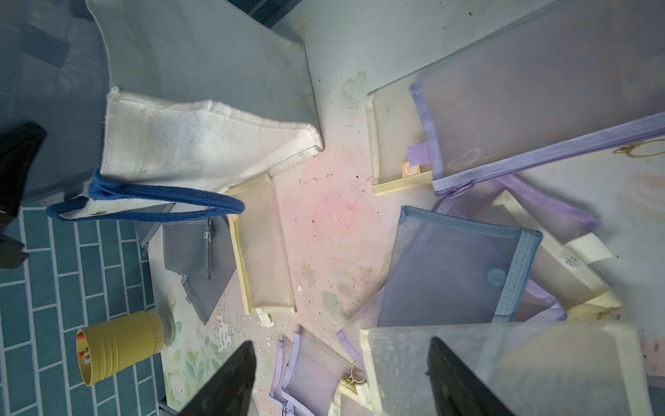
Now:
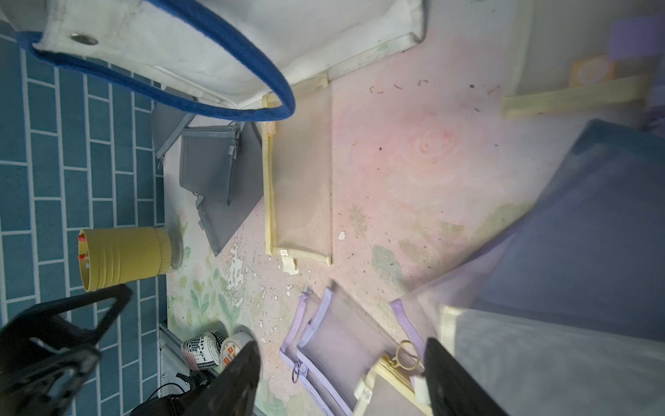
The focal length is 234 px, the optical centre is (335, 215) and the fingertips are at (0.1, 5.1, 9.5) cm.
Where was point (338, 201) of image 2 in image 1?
[292, 262]
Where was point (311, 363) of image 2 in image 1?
[294, 399]
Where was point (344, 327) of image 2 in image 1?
[314, 361]
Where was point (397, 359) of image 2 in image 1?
[352, 376]
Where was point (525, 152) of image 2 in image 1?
[393, 216]
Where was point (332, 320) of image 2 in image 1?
[304, 358]
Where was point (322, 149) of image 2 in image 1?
[274, 225]
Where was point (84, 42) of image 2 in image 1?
[98, 214]
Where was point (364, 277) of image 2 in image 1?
[321, 318]
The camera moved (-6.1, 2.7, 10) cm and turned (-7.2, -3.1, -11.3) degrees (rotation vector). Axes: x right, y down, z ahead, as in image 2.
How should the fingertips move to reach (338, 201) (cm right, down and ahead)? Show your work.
Same point in image 1: (292, 262)
Lens distortion: small
Corrected for the turn = (292, 262) rotated by (7.2, 3.1, 11.3) degrees = (300, 224)
Disparity in x = 300 - 338 = -38 px
Pixels from centre = 300 - 335 = -35 px
Depth = (focal length * move right - pixels from centre * move ahead) / disparity = (234 * (-6.1) - (-35) * 10) / (-38) = (-1427.4 - (-350)) / (-38) = -1077.4 / (-38) = 28.4 cm
Right of the camera ~ 0.5 cm
Down from the camera ~ -1.6 cm
Offset = (right, down, depth) - fingertips = (0.5, -1.6, 28.4) - (0.1, 5.1, 9.5) = (0.4, -6.7, 18.9) cm
Between the fingers? no
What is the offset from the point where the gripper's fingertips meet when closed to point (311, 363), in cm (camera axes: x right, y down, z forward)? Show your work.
Same point in image 1: (294, 399)
Lens distortion: small, but non-square pixels can throw off triangulation
Depth ~ 31.5 cm
Right of the camera ~ -3.3 cm
Down from the camera ~ 18.6 cm
Offset = (right, down, depth) - fingertips = (-3.3, 18.6, 31.5) - (0.1, 5.1, 9.5) = (-3.4, 13.5, 22.0) cm
Between the fingers? no
